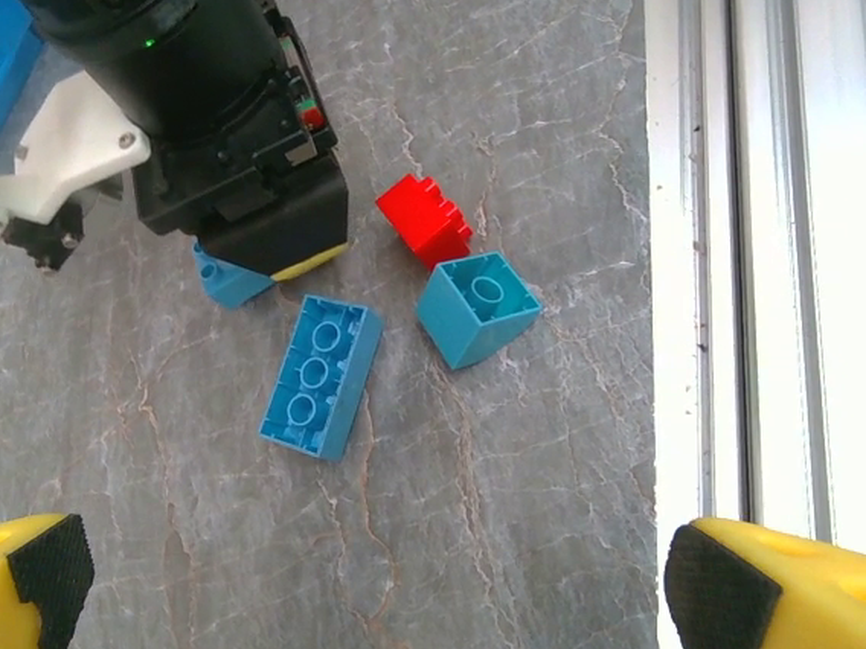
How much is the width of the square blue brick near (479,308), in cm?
I'd put it at 4.3 cm.
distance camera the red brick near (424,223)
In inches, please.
Close to 9.4 in.
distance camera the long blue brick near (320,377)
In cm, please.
Maybe 25.9 cm.
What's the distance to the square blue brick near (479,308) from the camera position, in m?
Somewhere near 0.230 m.
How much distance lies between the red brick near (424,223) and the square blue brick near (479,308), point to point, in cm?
Best guess: 4.0 cm.
